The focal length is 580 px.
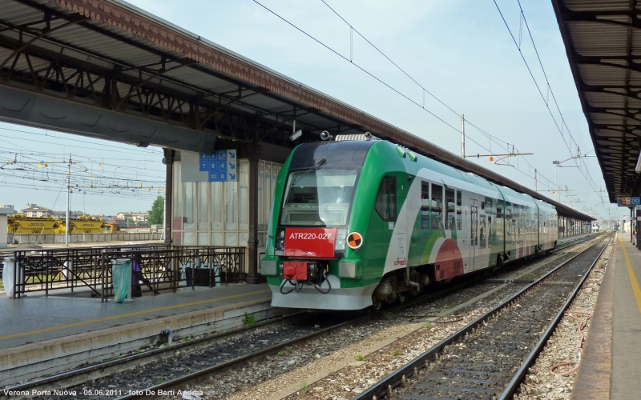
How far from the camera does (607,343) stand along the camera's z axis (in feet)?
26.0

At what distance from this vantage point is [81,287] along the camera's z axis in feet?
46.8

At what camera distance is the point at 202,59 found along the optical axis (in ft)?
29.8

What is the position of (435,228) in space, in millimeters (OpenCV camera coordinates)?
(2513, 622, 12664)

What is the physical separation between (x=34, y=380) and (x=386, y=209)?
6163 millimetres

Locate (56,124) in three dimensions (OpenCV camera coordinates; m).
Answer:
(-4.66, -1.34, 10.22)

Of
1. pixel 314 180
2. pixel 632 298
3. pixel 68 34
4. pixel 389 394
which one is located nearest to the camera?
pixel 389 394

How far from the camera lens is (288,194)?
10.6 meters

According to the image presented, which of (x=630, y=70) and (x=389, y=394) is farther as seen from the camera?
(x=630, y=70)

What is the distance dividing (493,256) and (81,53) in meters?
13.5

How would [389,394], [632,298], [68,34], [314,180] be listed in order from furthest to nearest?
1. [632,298]
2. [314,180]
3. [68,34]
4. [389,394]

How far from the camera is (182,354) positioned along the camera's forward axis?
26.7ft

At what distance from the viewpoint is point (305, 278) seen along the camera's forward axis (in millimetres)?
9602

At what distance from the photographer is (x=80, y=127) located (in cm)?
1069

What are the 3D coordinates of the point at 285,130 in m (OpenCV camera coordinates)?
(-0.96, -1.94, 16.02)

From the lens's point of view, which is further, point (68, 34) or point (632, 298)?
point (632, 298)

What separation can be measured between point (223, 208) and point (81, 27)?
25.2 ft

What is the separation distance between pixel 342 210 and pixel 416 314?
326cm

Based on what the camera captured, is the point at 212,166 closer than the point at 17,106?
No

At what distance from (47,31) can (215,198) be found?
8188 mm

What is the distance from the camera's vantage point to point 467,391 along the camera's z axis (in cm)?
631

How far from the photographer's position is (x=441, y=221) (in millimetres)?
13031

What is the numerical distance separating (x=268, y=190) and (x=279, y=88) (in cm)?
521
